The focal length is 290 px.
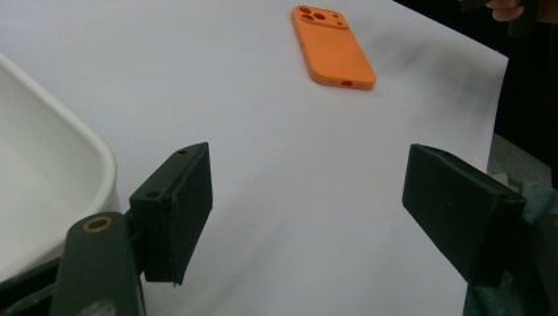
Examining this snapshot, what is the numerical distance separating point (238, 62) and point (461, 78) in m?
0.300

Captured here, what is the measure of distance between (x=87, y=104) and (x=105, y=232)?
0.189 meters

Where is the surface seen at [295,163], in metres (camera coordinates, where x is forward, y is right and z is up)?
(0.224, 0.013, -0.004)

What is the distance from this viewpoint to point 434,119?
0.310 meters

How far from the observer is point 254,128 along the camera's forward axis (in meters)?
0.236

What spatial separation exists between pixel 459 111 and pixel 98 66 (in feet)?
1.230

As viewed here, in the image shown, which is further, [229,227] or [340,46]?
[340,46]

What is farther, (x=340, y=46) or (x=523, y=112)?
(x=523, y=112)

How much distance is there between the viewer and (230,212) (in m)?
0.184

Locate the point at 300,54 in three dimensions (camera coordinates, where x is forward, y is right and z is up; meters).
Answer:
(0.324, 0.025, 0.118)

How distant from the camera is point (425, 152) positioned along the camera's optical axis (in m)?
0.091

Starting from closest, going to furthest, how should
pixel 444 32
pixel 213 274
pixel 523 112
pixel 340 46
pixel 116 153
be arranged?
1. pixel 213 274
2. pixel 116 153
3. pixel 340 46
4. pixel 444 32
5. pixel 523 112

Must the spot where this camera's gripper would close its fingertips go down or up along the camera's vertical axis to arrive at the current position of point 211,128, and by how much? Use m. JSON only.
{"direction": "up", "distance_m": 0.025}

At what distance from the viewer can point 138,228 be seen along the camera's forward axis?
6.7 centimetres

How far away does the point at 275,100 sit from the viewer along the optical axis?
26.5cm

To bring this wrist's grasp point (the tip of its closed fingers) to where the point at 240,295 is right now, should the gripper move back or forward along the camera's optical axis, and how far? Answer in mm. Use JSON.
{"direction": "forward", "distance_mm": 44}

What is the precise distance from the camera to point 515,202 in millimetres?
66

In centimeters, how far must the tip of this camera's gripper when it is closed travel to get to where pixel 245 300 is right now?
9.1

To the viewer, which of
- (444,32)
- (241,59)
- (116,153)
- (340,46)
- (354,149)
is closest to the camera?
(116,153)

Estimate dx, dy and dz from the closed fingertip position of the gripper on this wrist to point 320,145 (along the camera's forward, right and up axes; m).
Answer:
(0.131, 0.025, 0.013)

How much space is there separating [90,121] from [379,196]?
222 mm

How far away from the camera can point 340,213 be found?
205 mm

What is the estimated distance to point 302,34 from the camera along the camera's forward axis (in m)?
0.333

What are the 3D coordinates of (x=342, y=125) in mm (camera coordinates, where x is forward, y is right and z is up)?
(266, 59, 30)

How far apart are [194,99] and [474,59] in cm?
42.2

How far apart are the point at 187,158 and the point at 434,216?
0.255 ft
